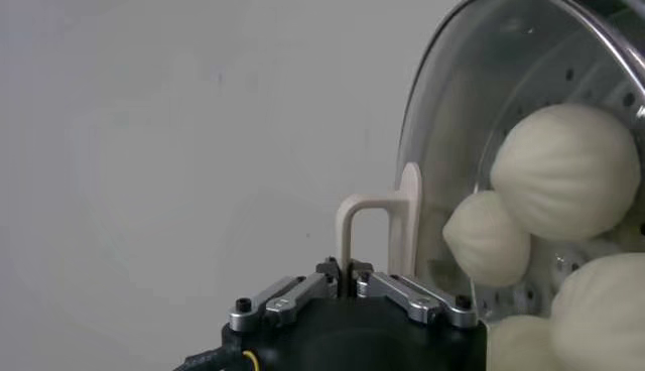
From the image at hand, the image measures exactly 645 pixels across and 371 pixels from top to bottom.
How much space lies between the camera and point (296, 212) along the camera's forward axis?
0.500 metres

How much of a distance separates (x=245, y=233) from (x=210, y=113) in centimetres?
18.4

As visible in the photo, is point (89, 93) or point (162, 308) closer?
point (89, 93)

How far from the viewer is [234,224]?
0.502 meters

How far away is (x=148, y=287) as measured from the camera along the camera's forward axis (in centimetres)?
51.7

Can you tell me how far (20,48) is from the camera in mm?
461

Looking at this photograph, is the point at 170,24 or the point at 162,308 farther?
the point at 162,308

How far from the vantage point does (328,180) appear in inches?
19.49

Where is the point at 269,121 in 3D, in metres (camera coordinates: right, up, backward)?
(-0.081, 0.097, -0.481)

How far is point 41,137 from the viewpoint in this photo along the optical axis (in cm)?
48.2

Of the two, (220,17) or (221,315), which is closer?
(220,17)

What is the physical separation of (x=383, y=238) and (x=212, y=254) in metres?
0.265

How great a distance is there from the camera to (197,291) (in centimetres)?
51.9

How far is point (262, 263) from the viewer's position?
51.1cm

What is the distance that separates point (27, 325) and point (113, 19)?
0.491 metres

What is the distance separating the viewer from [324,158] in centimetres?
49.0

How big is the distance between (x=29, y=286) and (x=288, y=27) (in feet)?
1.844

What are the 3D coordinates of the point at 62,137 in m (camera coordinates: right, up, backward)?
(-0.387, 0.075, -0.482)

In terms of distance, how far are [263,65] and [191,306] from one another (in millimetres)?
387

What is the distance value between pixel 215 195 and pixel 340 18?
312 mm

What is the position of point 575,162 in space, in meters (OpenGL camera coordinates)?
(0.127, 0.013, -0.167)
